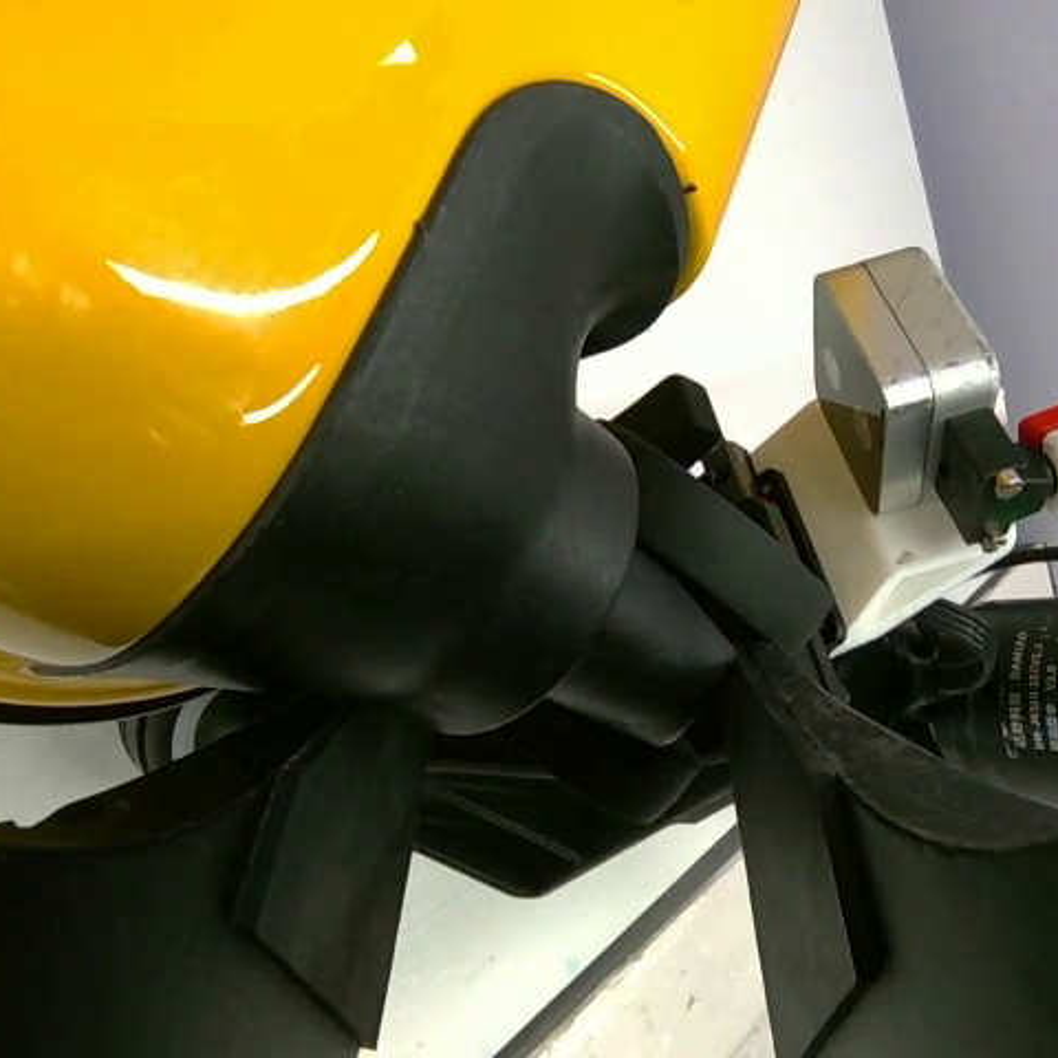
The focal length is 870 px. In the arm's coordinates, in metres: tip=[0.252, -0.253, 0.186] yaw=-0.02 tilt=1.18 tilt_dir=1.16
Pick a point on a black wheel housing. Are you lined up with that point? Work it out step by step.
Black wheel housing: pixel (474, 439)
Spot straight below the gripper: (578, 635)
Gap right in the picture: about -0.049 m
Gap up in the picture: about 0.019 m
Picture right, in the arm's axes = (cos(yaw), sin(yaw)) = (cos(-0.02), sin(-0.02)) = (1.000, -0.020)
Picture up, in the arm's axes = (-sin(yaw), cos(yaw)) = (0.020, 1.000)
Move = gap right * picture right + gap up * picture up = -0.049 * (1.000, -0.020) + 0.019 * (0.020, 1.000) = (-0.049, 0.020) m
Goal = tip + move = (0.252, -0.253) + (-0.049, 0.020) = (0.203, -0.233) m
Length of the move = sqrt((-0.049)^2 + 0.020^2) = 0.053 m
Lined up (within 0.02 m)? 0.053 >= 0.02, so no
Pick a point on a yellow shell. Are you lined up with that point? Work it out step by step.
Yellow shell: pixel (168, 245)
Spot straight below the gripper: (578, 635)
Gap right in the picture: about -0.081 m
Gap up in the picture: about 0.028 m
Picture right, in the arm's axes = (cos(yaw), sin(yaw)) = (cos(-0.02), sin(-0.02)) = (1.000, -0.020)
Picture up, in the arm's axes = (-sin(yaw), cos(yaw)) = (0.020, 1.000)
Move = gap right * picture right + gap up * picture up = -0.081 * (1.000, -0.020) + 0.028 * (0.020, 1.000) = (-0.080, 0.030) m
Goal = tip + move = (0.252, -0.253) + (-0.080, 0.030) = (0.172, -0.223) m
Length of the move = sqrt((-0.080)^2 + 0.030^2) = 0.085 m
Lined up (within 0.02 m)? 0.085 >= 0.02, so no
